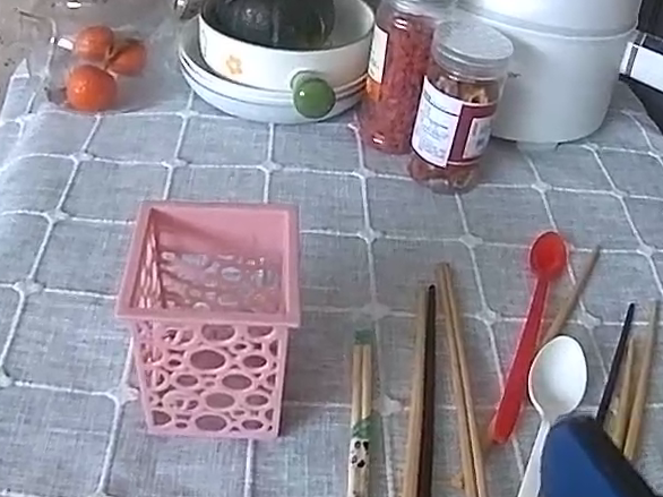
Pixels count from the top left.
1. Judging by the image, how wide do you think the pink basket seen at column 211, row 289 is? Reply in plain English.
Looks like 2.8 inches.
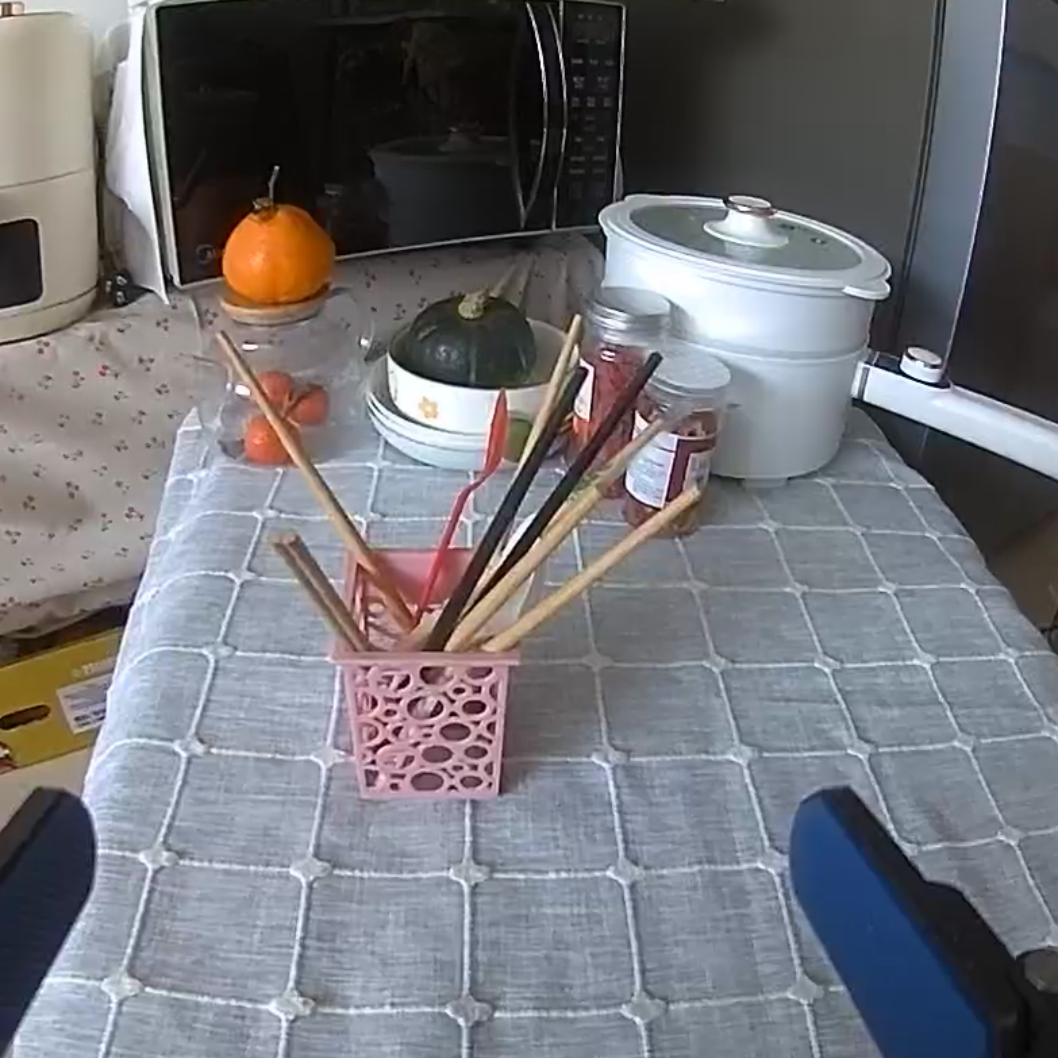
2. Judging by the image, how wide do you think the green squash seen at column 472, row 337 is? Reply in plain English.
Looks like 4.1 inches.
